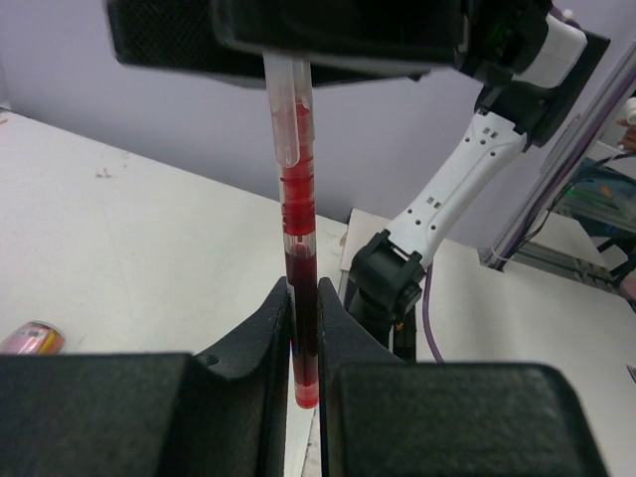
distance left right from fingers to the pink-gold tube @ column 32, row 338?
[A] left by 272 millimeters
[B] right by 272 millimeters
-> [A] left by 272 millimeters
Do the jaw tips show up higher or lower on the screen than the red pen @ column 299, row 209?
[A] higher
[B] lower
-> [B] lower
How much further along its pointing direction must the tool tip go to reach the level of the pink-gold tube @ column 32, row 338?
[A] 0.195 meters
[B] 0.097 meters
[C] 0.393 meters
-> [B] 0.097 meters
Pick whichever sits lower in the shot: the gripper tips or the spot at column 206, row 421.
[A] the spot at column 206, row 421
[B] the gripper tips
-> [A] the spot at column 206, row 421
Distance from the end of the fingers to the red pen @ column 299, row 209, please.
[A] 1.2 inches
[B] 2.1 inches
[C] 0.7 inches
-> [B] 2.1 inches
